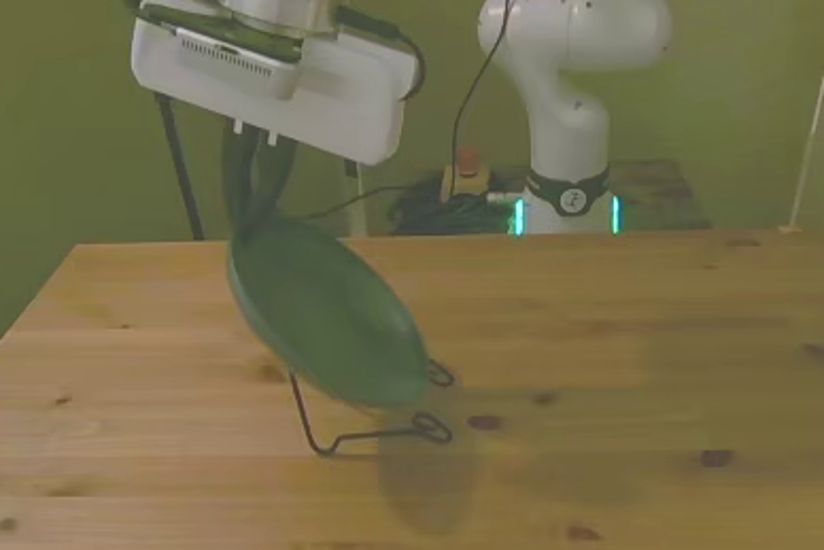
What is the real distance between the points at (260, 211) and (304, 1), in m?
0.174
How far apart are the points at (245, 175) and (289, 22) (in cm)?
13.0
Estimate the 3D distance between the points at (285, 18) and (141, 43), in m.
0.125
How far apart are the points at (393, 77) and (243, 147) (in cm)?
13.1
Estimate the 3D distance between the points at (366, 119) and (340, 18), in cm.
6.9
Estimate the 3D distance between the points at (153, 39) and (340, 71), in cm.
14.0
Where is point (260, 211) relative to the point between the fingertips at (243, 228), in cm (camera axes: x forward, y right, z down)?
-0.8, 1.5, -1.2
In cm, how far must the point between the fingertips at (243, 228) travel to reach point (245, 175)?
4.9
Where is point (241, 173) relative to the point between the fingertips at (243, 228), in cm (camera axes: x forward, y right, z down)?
-3.2, 0.6, -3.8
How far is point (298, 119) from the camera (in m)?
0.575
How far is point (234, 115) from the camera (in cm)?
59.4
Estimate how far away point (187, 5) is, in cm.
55.1
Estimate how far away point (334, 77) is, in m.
0.558
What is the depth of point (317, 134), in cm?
57.5
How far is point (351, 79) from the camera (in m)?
0.555
